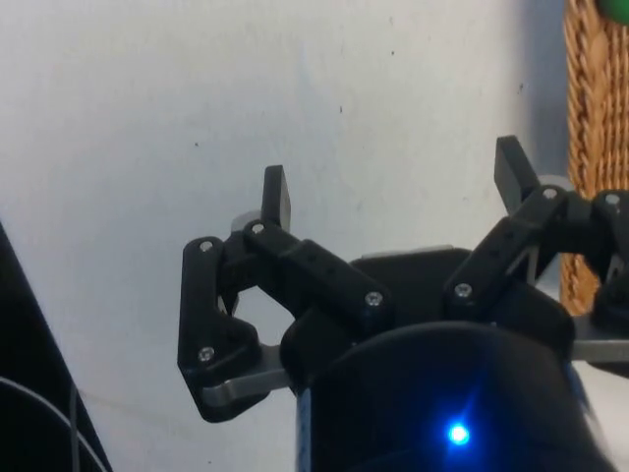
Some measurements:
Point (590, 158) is 5.1 cm above the work surface.
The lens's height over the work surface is 40.9 cm.
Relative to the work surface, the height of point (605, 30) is 1.8 cm.
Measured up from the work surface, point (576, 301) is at 5.7 cm.
